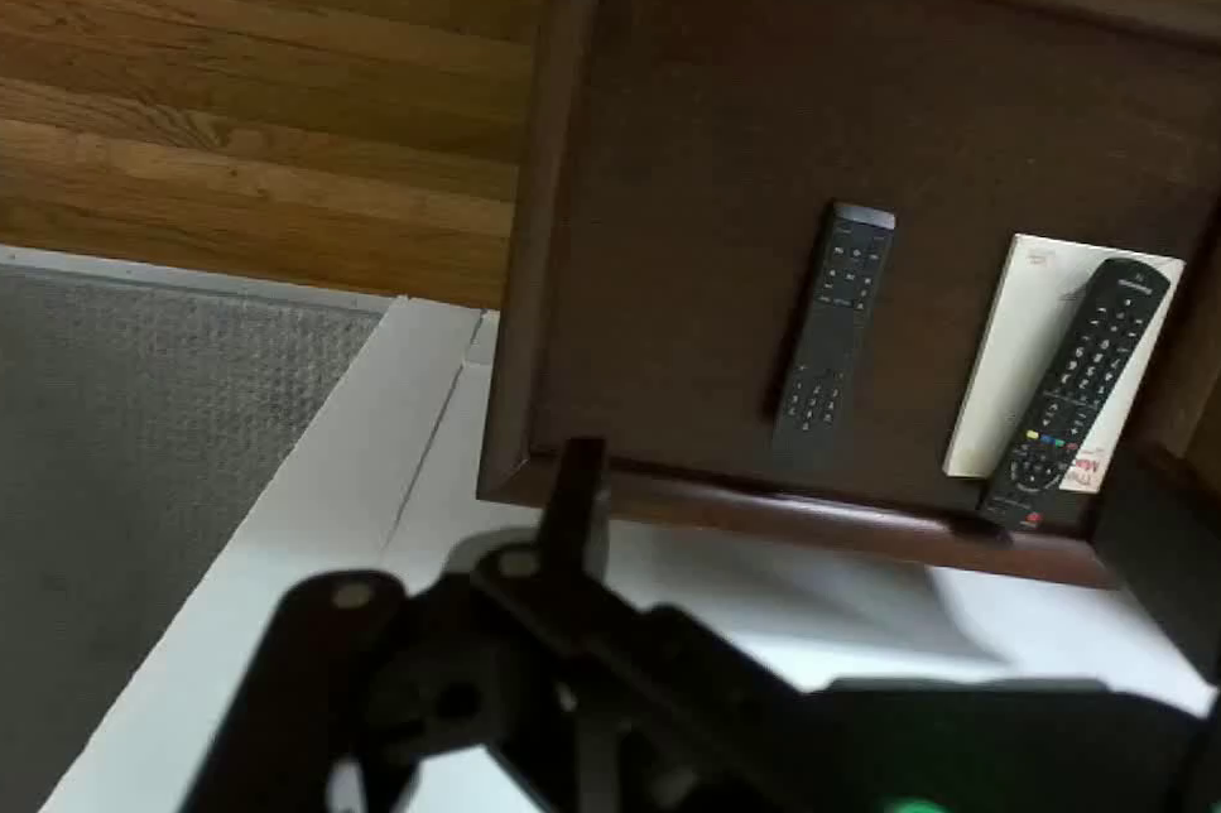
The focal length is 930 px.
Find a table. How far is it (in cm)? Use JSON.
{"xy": [672, 219], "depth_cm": 61.8}
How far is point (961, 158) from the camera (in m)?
0.613
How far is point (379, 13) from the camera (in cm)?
121.4
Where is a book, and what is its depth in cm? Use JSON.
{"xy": [1010, 346], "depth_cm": 66.2}
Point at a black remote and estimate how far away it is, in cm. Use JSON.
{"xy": [1072, 389], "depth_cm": 65.0}
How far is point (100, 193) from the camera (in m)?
1.285
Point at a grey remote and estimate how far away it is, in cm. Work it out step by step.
Position in the image: (833, 327)
Endpoints: (794, 319), (860, 338)
Apparent size = sqrt((860 - 794)^2 + (338 - 319)^2) = 69 px
True size: about 4.8 cm
Depth = focal length * true size / apparent size = 930 * 4.8 / 69 = 64.7 cm
